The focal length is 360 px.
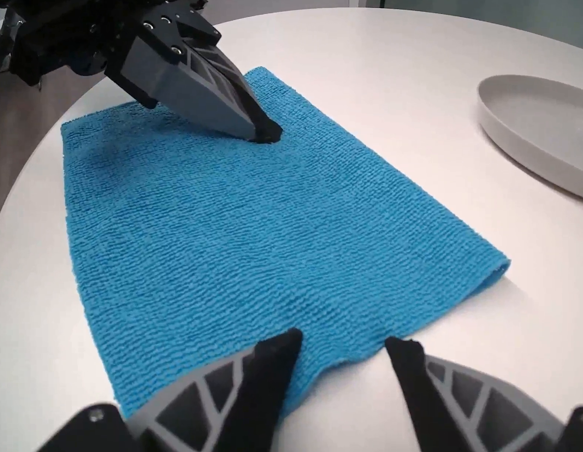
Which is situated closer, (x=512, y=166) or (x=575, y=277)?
(x=575, y=277)

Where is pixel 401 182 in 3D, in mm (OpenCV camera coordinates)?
(54, -23, 175)

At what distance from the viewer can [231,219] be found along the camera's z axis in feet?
0.538

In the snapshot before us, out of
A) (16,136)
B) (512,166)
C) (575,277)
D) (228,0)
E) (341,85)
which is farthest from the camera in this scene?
(16,136)

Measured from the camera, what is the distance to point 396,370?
0.336 ft

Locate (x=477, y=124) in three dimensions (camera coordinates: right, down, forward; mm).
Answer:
(137, -79, 254)

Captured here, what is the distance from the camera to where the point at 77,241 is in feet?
0.511

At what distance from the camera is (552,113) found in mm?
278

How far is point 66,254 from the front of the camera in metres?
0.152

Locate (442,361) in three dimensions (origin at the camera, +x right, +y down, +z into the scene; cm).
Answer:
(4.3, 3.9, 9.5)

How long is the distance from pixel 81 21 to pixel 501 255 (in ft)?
0.730

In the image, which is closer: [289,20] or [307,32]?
[307,32]

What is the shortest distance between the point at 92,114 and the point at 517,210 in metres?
0.270

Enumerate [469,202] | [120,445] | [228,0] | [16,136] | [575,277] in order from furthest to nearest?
[16,136], [228,0], [469,202], [575,277], [120,445]

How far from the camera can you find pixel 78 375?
0.112m

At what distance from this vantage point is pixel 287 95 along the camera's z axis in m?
0.250

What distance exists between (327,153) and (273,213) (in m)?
0.055

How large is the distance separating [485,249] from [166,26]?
0.619 feet

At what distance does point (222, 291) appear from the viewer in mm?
134

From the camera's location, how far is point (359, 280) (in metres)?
0.137

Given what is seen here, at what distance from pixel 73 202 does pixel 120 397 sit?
108 millimetres

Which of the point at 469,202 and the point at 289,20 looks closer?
the point at 469,202

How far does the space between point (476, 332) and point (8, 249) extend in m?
0.200
